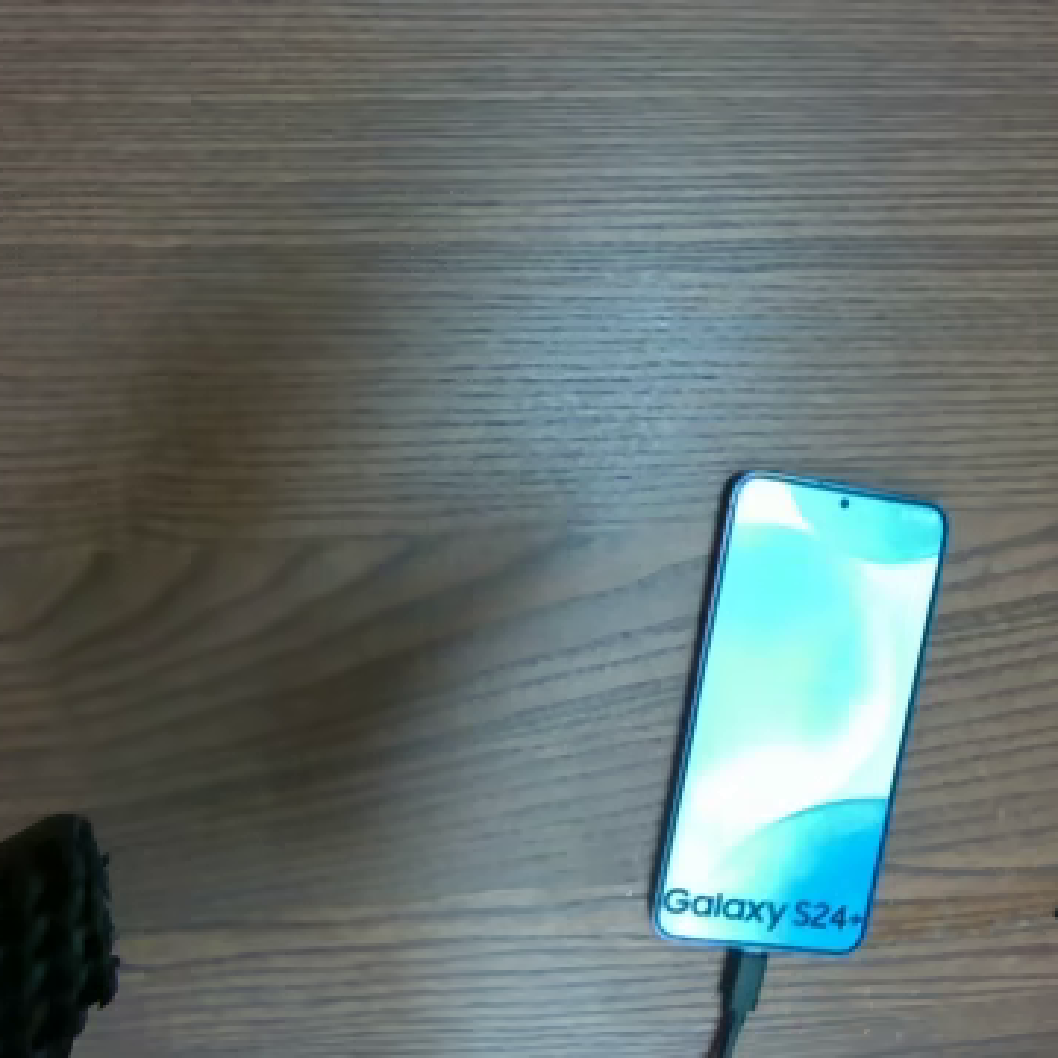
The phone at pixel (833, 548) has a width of 2.9 inches.
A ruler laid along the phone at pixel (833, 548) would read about 6.2 inches.
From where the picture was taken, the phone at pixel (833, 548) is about 12.2 inches away.
